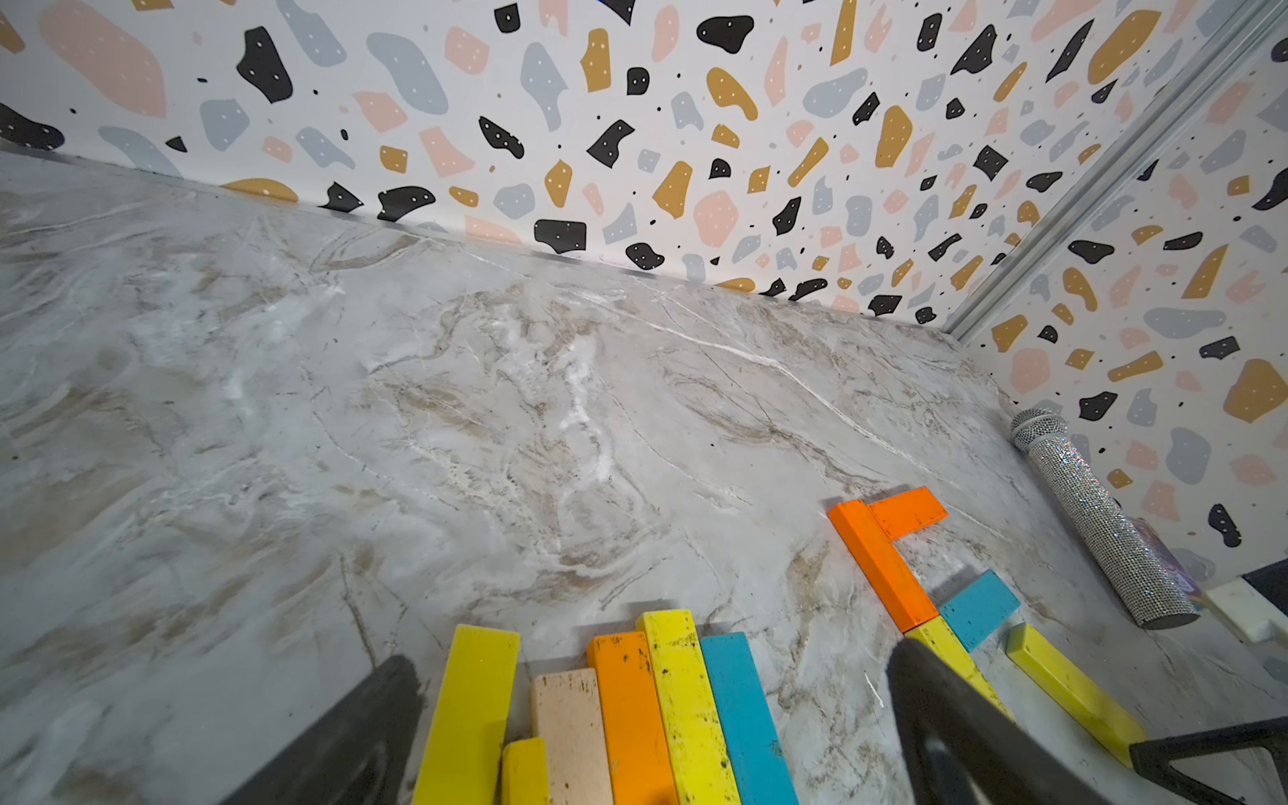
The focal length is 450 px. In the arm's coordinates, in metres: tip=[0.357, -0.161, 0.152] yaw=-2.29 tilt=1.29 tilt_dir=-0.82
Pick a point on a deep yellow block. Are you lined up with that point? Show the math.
Deep yellow block: at (471, 711)
Where the gripper would land if lowered vertically: (535, 780)
Offset right in the image ≈ -0.028 m
Offset up in the image ≈ 0.022 m
Image right, in the arm's axes = (cos(yaw), sin(yaw)) = (cos(-2.29), sin(-2.29)) = (-0.659, -0.752)
Image up, in the arm's axes = (-sin(yaw), cos(yaw)) = (0.752, -0.659)
Move = offset right × image right + offset up × image up = -0.028 × (-0.659, -0.752) + 0.022 × (0.752, -0.659) = (0.035, 0.007) m
Goal = tip + move = (0.357, -0.161) + (0.035, 0.007) = (0.392, -0.154) m
Distance to move = √(0.035² + 0.007²) = 0.036 m
Lined up (within 0.02 m)? 0.036 ≥ 0.02, so no
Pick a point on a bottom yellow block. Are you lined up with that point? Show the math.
Bottom yellow block: at (516, 764)
Where the gripper would land if lowered vertically: (535, 780)
Offset right in the image ≈ -0.008 m
Offset up in the image ≈ 0.003 m
Image right, in the arm's axes = (cos(yaw), sin(yaw)) = (cos(-2.29), sin(-2.29)) = (-0.659, -0.752)
Image up, in the arm's axes = (-sin(yaw), cos(yaw)) = (0.752, -0.659)
Move = offset right × image right + offset up × image up = -0.008 × (-0.659, -0.752) + 0.003 × (0.752, -0.659) = (0.008, 0.004) m
Goal = tip + move = (0.357, -0.161) + (0.008, 0.004) = (0.365, -0.157) m
Distance to move = √(0.008² + 0.004²) = 0.009 m
Lined up (within 0.02 m)? 0.009 < 0.02, so yes
